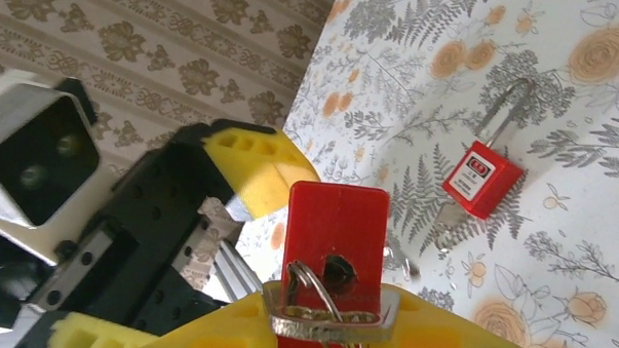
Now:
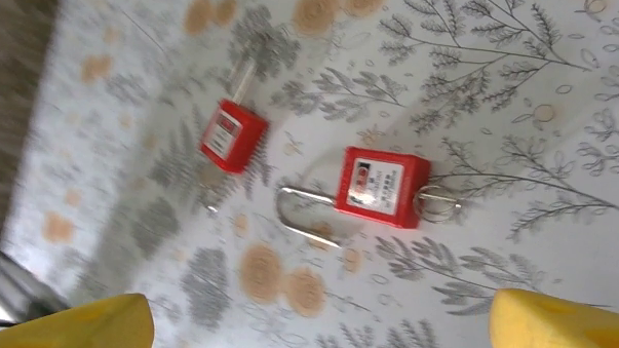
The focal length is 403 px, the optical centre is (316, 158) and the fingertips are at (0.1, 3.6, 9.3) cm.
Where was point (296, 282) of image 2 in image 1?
out of view
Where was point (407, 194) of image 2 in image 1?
out of view
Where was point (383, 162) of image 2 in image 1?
out of view
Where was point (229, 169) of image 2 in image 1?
[474, 213]
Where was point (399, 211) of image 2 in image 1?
out of view
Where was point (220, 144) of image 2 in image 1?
[467, 185]
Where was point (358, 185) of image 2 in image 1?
out of view
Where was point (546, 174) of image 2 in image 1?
out of view
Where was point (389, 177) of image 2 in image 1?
out of view
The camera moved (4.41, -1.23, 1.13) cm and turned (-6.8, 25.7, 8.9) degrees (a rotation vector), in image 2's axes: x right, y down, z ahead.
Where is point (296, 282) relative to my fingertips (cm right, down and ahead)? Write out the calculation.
Match in image 1: out of view, so can't triangulate
Depth ≈ 26.4 cm
Right of the camera = (x − centre x) × depth / focal length = (296 − 316) × 26.4 / 403 = -1.3 cm
Down from the camera = (y − centre y) × depth / focal length = (282 − 158) × 26.4 / 403 = 8.1 cm
Offset = (right, down, depth) − fingertips = (-1.3, 8.1, 26.4) − (0.1, 3.6, 9.3) = (-1.4, 4.5, 17.1) cm
Between the fingers? no
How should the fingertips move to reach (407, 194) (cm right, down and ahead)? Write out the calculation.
Match in image 1: out of view, so can't triangulate
Depth ≈ 20.7 cm
Right of the camera = (x − centre x) × depth / focal length = (407 − 316) × 20.7 / 403 = 4.7 cm
Down from the camera = (y − centre y) × depth / focal length = (194 − 158) × 20.7 / 403 = 1.8 cm
Offset = (right, down, depth) − fingertips = (4.7, 1.8, 20.7) − (0.1, 3.6, 9.3) = (4.6, -1.8, 11.4) cm
Between the fingers? no
